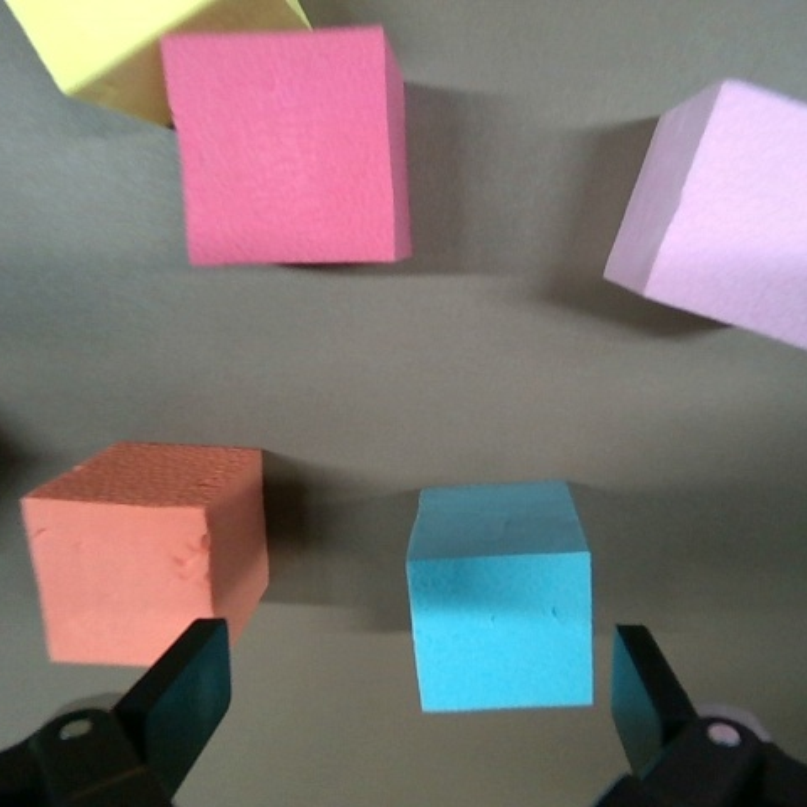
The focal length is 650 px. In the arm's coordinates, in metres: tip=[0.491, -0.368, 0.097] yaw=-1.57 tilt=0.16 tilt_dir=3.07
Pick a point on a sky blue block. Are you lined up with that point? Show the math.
Sky blue block: pixel (500, 596)
Going straight down, the gripper lands at: (431, 570)
Error right in the image ≈ 0.022 m
Error up in the image ≈ -0.009 m
Image right, in the arm's axes = (cos(yaw), sin(yaw)) = (cos(-1.57), sin(-1.57)) = (0.001, -1.000)
Image up, in the arm's axes = (-sin(yaw), cos(yaw)) = (1.000, 0.001)
Move = error right × image right + error up × image up = 0.022 × (0.001, -1.000) + (-0.009) × (1.000, 0.001) = (-0.009, -0.022) m
Goal = tip + move = (0.491, -0.368) + (-0.009, -0.022) = (0.482, -0.390) m
Length of the move = √((-0.009)² + (-0.022)²) = 0.024 m
Lined up (within 0.02 m)? 0.024 ≥ 0.02, so no
